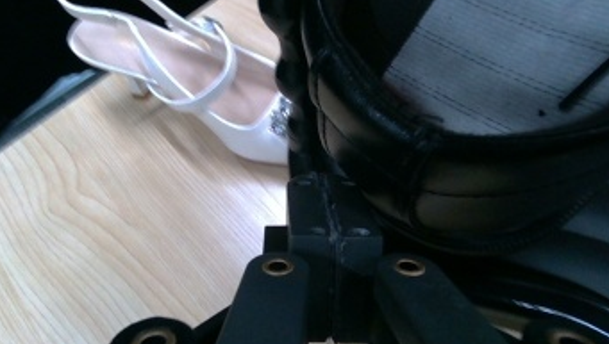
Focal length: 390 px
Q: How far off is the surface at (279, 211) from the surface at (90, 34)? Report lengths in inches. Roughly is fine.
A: About 7in
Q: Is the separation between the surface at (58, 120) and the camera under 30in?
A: Yep
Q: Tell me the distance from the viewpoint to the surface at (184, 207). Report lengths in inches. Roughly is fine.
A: About 11in
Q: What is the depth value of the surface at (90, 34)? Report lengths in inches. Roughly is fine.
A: About 11in
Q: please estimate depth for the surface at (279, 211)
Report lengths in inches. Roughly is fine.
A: About 11in
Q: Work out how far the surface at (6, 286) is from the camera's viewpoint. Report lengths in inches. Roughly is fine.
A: About 10in
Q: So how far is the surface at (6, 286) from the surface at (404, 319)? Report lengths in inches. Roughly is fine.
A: About 12in
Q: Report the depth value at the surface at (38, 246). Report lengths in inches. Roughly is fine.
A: About 11in
